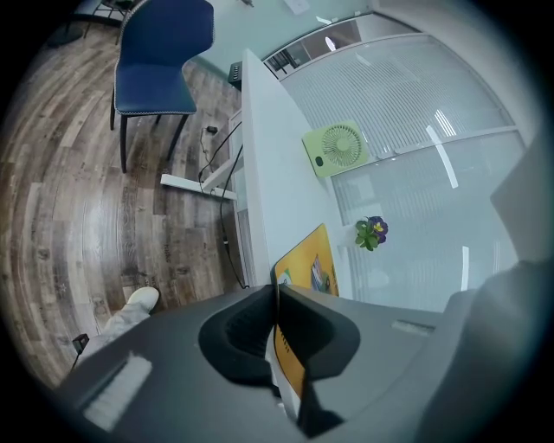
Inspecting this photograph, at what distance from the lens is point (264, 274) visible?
0.394 ft

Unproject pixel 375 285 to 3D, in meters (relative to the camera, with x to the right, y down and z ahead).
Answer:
(0.493, 0.333, 0.524)

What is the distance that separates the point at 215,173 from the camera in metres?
0.724

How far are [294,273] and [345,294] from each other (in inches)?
16.54

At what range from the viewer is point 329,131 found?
0.300 meters

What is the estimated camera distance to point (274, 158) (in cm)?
16.1

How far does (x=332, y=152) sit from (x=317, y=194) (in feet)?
0.433

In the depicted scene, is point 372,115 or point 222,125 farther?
point 222,125

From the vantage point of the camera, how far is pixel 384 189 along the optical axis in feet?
1.706

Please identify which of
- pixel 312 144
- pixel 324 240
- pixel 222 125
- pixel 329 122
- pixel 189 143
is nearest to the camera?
pixel 324 240

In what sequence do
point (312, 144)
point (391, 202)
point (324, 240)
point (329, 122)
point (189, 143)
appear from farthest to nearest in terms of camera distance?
point (189, 143)
point (329, 122)
point (391, 202)
point (312, 144)
point (324, 240)

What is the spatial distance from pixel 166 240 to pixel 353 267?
1.032m

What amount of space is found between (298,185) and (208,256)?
83.6 centimetres

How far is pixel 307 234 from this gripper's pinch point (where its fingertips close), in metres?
0.100

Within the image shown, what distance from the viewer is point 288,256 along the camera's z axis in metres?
0.140

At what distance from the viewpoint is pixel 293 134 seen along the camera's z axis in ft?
0.875

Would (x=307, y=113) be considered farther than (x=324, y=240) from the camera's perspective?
Yes

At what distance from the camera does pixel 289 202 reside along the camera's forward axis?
167 mm

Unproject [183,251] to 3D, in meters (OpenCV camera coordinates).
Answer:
(-0.569, 0.191, 0.682)

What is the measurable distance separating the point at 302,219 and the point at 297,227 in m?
0.026

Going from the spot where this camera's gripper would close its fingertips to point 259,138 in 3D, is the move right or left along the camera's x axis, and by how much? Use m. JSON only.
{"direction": "left", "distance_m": 0.029}

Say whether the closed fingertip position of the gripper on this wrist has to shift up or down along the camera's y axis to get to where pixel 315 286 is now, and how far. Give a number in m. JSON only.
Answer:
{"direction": "down", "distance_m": 0.045}

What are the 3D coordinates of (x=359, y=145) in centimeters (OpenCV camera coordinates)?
(22.8, -20.5, 29.7)

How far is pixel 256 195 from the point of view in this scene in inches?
4.72

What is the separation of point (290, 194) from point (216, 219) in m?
0.889

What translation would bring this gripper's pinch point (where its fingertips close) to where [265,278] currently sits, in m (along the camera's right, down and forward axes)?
(-0.019, 0.003, 0.010)

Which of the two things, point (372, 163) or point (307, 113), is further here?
point (307, 113)
